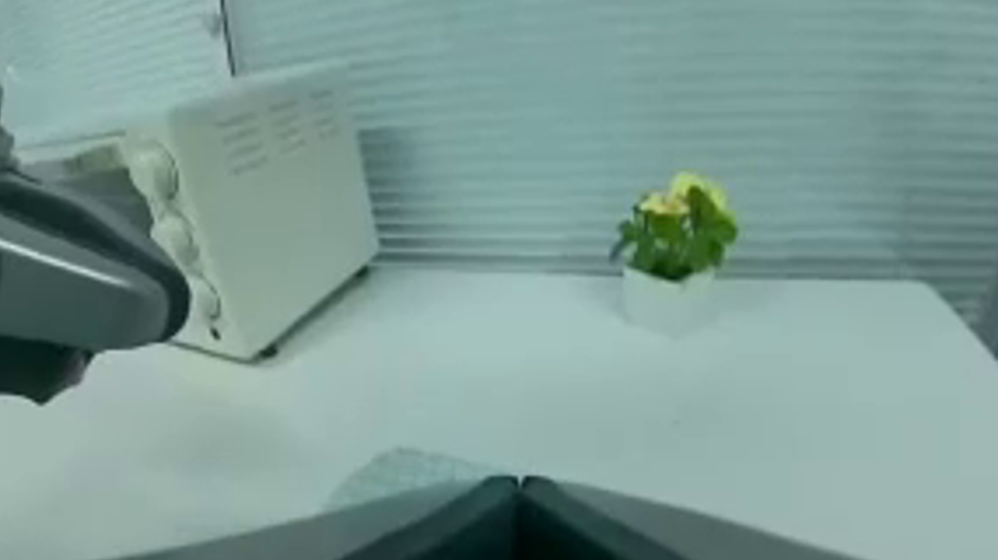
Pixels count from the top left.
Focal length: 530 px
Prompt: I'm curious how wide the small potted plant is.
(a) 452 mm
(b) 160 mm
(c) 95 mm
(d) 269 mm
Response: c

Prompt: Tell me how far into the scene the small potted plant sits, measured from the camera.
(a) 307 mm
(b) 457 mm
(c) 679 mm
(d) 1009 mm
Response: b

